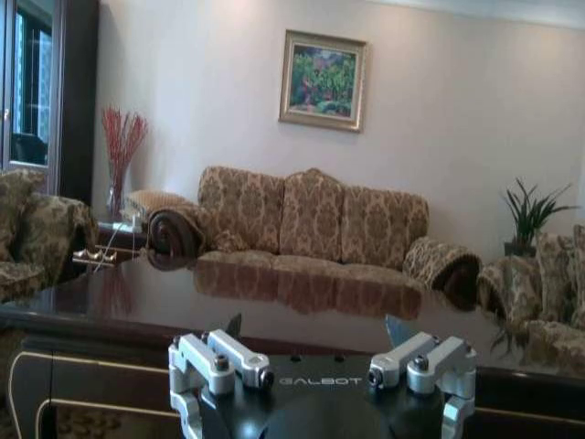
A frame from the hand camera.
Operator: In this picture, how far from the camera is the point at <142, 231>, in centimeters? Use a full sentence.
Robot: The depth of the point at <142, 231> is 212.4 centimeters.
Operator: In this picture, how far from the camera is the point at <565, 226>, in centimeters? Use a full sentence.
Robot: The depth of the point at <565, 226> is 286.2 centimeters.
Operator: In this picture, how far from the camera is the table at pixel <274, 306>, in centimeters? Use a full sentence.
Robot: The depth of the table at pixel <274, 306> is 108.3 centimeters.
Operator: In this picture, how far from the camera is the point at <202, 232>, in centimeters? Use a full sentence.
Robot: The depth of the point at <202, 232> is 212.6 centimeters.
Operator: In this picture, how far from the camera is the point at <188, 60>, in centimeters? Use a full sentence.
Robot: The depth of the point at <188, 60> is 288.6 centimeters.
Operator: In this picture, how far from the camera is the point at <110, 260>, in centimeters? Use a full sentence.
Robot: The depth of the point at <110, 260> is 210.3 centimeters.
